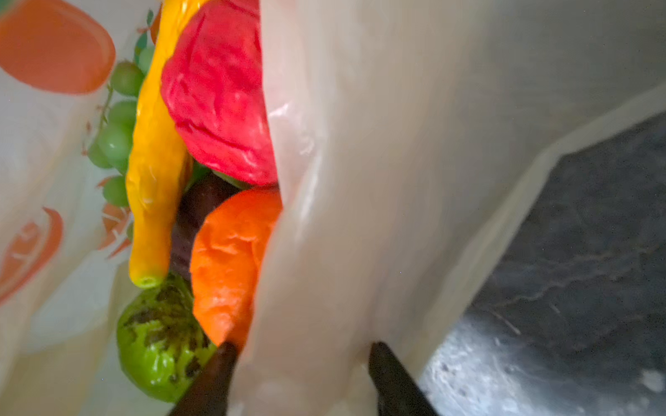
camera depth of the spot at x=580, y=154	91 millimeters.
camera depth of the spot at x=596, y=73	86 millimeters.
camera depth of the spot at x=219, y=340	88 millimeters.
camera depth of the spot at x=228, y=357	84 millimeters.
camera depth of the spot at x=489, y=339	110 millimeters.
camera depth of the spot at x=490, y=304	109 millimeters.
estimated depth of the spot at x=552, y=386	102 millimeters.
